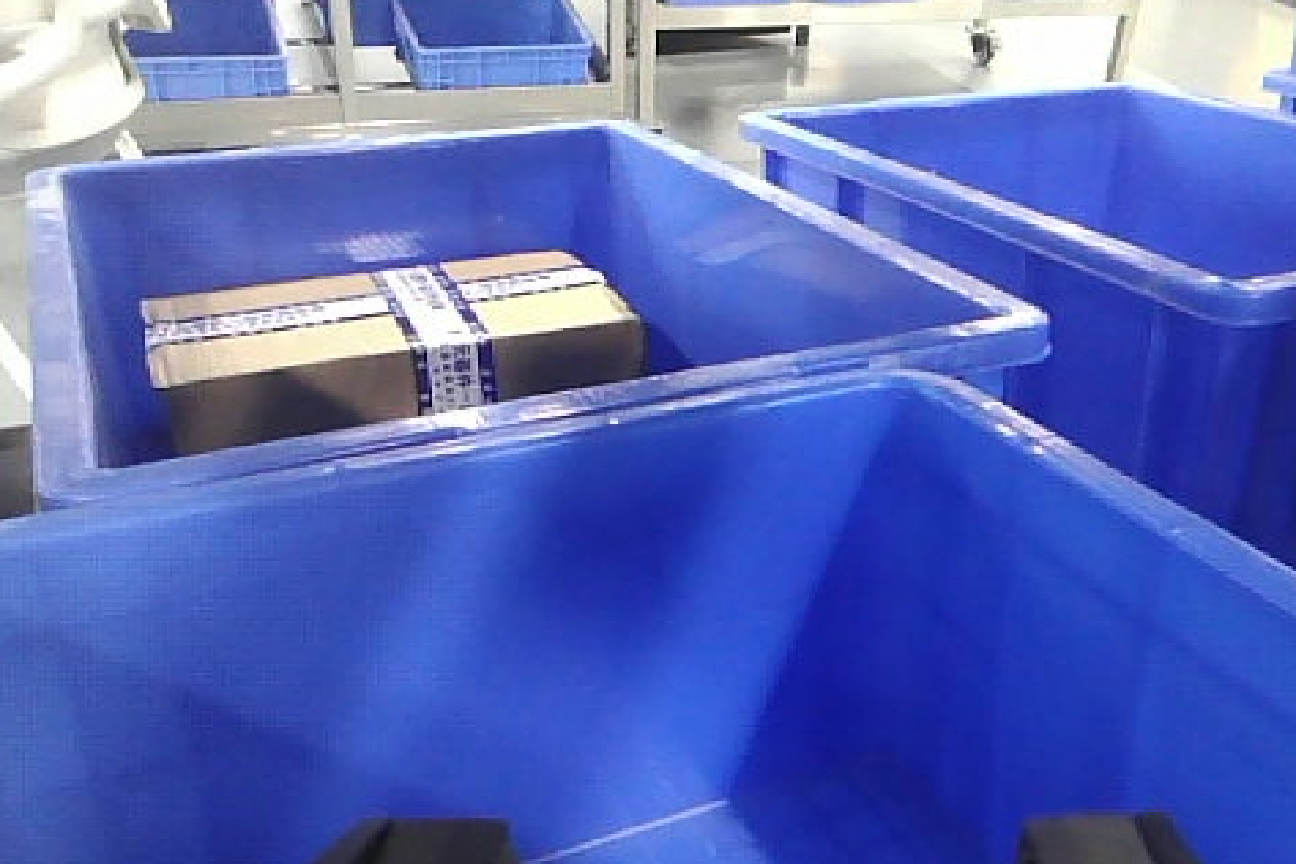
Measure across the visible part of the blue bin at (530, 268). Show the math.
True size ≈ 34.8 cm
Edges: (35, 341), (844, 223)
Apparent size = sqrt((844 - 35)^2 + (341 - 223)^2) = 818 px
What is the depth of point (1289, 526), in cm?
63.2
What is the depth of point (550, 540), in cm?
42.8
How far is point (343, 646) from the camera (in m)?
0.409
